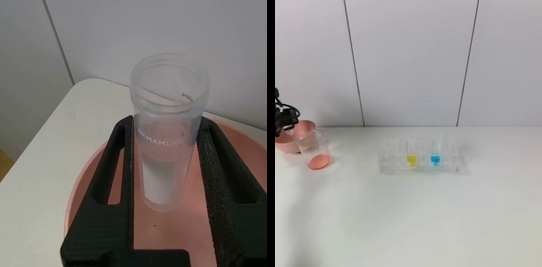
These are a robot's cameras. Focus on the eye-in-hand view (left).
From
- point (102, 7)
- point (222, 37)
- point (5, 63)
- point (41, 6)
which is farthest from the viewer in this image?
point (5, 63)

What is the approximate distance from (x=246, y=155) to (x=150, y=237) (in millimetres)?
102

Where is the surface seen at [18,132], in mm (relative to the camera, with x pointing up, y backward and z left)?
(2, -644, 281)

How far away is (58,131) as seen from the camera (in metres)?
0.289

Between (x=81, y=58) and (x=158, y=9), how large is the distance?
0.122 meters

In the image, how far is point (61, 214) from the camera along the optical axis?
242mm

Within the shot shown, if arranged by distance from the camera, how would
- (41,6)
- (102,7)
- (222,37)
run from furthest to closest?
(41,6), (102,7), (222,37)

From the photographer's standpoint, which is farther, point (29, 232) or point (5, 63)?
point (5, 63)

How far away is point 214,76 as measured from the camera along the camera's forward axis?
0.789 feet

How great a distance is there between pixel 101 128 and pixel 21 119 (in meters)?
0.332

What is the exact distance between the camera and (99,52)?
279mm

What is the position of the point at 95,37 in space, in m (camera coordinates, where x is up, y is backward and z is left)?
(0.097, -0.260, 0.038)

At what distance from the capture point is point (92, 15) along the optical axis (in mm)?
239

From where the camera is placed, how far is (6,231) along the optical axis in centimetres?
23.7

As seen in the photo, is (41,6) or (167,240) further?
(41,6)

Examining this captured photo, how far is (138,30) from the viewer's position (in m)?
0.233

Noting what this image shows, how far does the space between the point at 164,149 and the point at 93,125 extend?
0.182 metres

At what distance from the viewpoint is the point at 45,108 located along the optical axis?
1.489 feet

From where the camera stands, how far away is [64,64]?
1.051 ft

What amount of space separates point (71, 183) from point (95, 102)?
10.0 centimetres

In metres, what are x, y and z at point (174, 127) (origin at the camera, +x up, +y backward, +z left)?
(0.003, -0.107, -0.017)

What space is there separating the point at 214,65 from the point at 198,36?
33 mm

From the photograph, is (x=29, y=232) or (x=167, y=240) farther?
(x=29, y=232)
